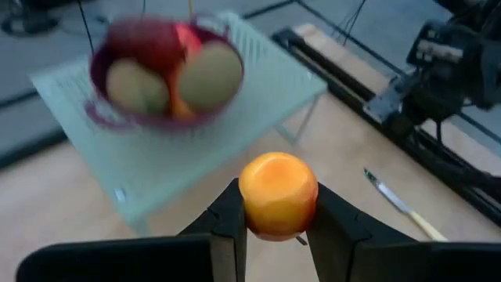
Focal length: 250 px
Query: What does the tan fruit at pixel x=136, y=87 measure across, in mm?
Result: 40 mm.
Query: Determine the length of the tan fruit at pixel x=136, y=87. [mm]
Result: 60 mm.
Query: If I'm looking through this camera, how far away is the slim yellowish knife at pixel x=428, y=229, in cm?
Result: 43.4 cm.
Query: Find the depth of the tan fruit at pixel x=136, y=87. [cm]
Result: 22.1 cm.
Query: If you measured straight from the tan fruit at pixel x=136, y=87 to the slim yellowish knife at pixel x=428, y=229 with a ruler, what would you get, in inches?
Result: 19.7 in.
